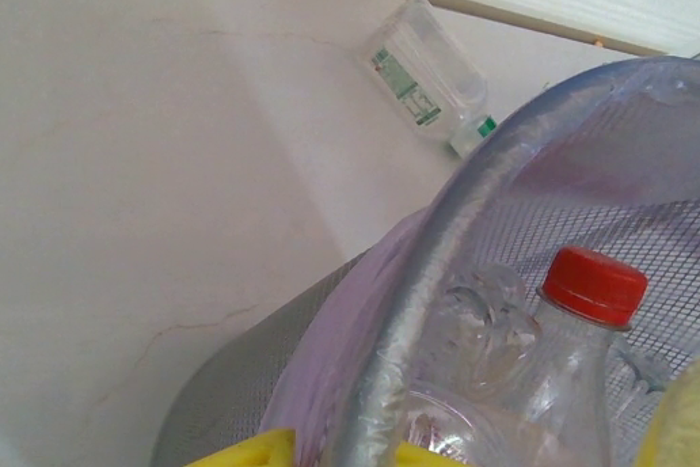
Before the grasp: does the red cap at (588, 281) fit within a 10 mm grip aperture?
No.
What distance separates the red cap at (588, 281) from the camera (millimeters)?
The red cap at (588, 281) sits about 185 mm away.
